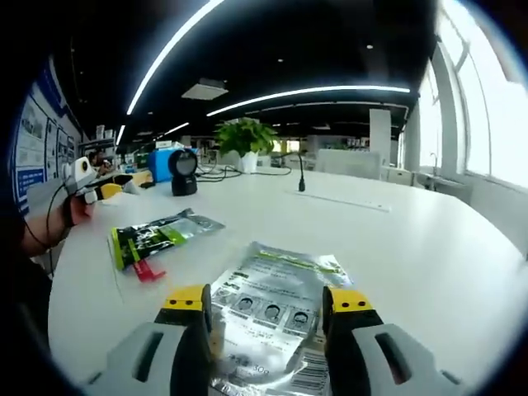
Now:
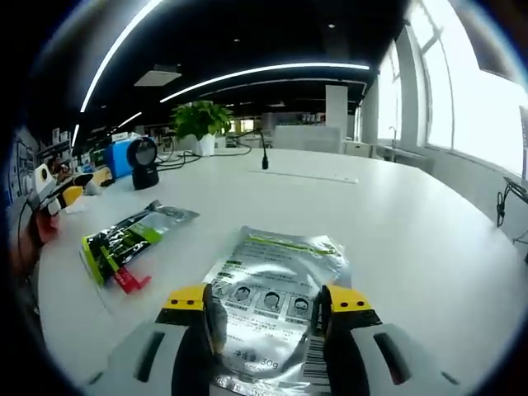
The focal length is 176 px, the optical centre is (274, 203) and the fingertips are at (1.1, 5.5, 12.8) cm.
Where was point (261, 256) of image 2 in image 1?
[267, 272]
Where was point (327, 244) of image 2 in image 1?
[333, 263]
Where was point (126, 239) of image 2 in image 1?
[153, 237]
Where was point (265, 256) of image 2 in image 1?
[271, 272]
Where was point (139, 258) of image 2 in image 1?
[160, 255]
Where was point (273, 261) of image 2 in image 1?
[278, 276]
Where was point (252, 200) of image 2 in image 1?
[279, 219]
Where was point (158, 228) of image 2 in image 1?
[185, 233]
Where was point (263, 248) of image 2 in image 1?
[270, 264]
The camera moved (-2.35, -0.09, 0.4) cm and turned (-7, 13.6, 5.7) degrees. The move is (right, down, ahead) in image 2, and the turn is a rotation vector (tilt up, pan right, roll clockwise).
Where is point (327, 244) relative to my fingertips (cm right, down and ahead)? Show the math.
Same point in image 1: (333, 263)
Lens distortion: too large to triangulate
Estimated depth ≈ 17.0 cm
Right of the camera ≈ 5.4 cm
Down from the camera ≈ 4.2 cm
From the fingertips = (right, down, depth) − fingertips = (5.4, 4.2, 17.0) − (1.1, 5.5, 12.8) = (4.3, -1.3, 4.2) cm
Between the fingers? no
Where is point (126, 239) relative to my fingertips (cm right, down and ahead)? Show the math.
Same point in image 1: (153, 237)
Lens distortion: too large to triangulate
Estimated depth ≈ 14.7 cm
Right of the camera ≈ -17.2 cm
Down from the camera ≈ 4.2 cm
From the fingertips = (right, down, depth) − fingertips = (-17.2, 4.2, 14.7) − (1.1, 5.5, 12.8) = (-18.3, -1.3, 1.9) cm
Between the fingers? no
